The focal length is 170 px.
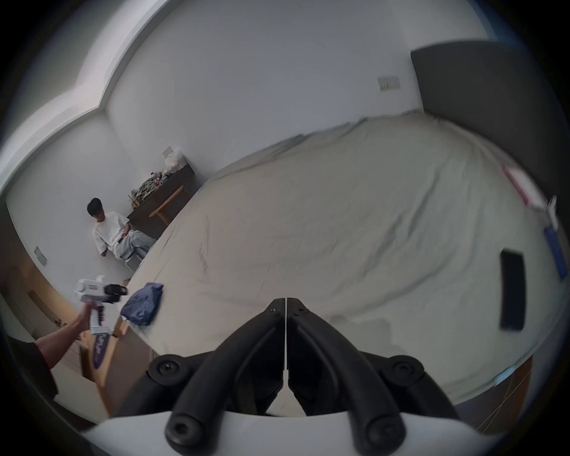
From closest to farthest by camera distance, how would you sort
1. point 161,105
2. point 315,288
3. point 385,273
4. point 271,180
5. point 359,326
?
point 359,326, point 385,273, point 315,288, point 271,180, point 161,105

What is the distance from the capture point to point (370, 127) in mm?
835

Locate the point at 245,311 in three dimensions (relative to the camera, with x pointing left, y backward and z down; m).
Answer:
(0.084, -0.325, 0.175)

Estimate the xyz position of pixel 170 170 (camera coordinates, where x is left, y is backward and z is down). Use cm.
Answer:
(123.4, -148.5, -63.1)

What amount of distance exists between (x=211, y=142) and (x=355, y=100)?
1.309m

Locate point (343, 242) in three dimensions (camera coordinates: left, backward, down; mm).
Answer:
(-128, -354, 31)

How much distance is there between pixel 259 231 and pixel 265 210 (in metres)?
0.100

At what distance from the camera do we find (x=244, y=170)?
1109mm

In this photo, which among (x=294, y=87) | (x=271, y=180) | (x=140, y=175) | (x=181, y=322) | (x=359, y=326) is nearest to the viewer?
(x=359, y=326)

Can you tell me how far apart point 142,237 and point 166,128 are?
45.01 inches

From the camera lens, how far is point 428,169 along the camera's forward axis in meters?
0.389

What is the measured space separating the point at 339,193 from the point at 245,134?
1190 mm

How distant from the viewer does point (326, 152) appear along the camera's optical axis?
76.3 cm

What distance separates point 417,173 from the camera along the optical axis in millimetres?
402

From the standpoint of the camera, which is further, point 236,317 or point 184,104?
point 184,104

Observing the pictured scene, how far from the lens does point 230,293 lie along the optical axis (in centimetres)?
37.8

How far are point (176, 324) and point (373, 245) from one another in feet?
1.781

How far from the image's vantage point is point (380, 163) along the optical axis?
0.513m

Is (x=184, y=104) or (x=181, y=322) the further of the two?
(x=184, y=104)

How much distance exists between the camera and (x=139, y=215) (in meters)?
1.357

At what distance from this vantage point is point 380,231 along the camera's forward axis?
13.06 inches

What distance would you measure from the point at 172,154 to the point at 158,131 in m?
0.357

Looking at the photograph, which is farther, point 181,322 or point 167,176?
point 167,176
